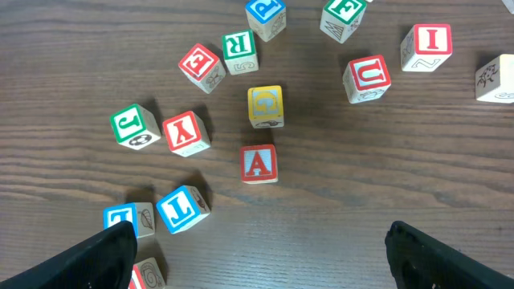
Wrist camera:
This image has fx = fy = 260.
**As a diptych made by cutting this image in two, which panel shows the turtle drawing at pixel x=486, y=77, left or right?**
right

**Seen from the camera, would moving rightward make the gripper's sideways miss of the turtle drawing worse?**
no

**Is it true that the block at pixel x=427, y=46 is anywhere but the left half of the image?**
yes

